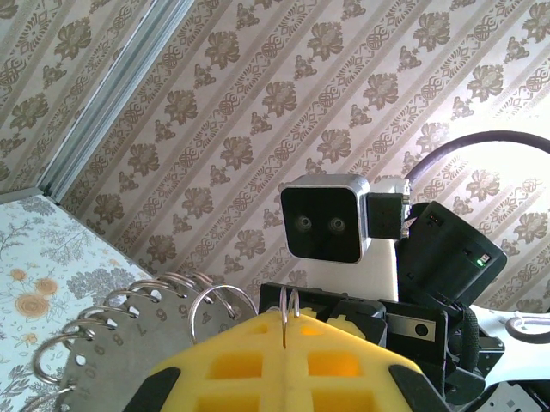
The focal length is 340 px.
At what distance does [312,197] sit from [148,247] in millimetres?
646

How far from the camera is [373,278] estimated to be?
17.8cm

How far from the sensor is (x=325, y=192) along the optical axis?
0.164 meters

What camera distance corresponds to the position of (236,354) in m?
0.071

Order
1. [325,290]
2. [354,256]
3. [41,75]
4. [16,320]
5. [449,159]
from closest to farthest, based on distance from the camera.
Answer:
1. [354,256]
2. [325,290]
3. [16,320]
4. [41,75]
5. [449,159]

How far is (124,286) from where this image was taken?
1.934 feet

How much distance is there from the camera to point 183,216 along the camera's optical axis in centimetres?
71.2

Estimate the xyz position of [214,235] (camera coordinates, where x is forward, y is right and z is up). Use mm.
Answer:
(718, -136, -62)

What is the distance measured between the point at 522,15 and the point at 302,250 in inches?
27.56

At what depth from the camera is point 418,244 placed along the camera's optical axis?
0.745ft

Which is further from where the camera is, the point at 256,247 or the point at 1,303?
the point at 256,247

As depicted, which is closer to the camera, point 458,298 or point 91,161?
point 458,298

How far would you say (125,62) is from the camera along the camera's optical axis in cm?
62.0

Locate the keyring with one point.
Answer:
(88, 323)

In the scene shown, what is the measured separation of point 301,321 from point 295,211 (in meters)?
0.095

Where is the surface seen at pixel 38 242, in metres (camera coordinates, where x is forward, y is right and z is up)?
(0.536, -0.387, -0.058)

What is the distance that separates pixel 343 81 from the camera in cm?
63.6

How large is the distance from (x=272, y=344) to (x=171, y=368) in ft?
0.069
